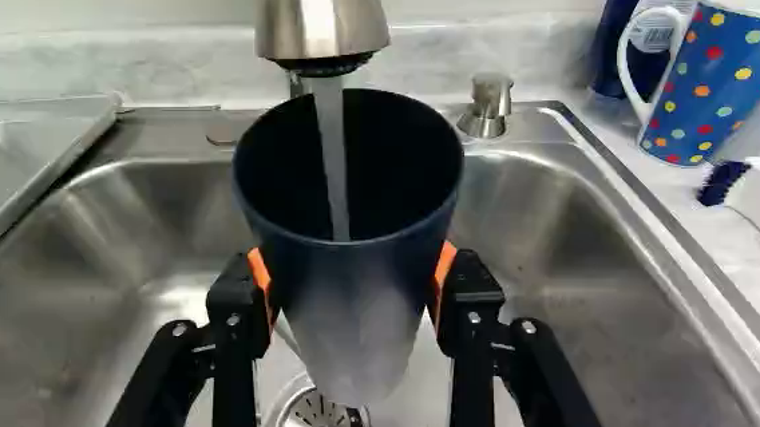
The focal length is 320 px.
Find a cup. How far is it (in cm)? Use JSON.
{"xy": [711, 86], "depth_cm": 25.9}
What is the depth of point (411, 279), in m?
0.102
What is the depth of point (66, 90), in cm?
42.7
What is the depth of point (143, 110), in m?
0.430
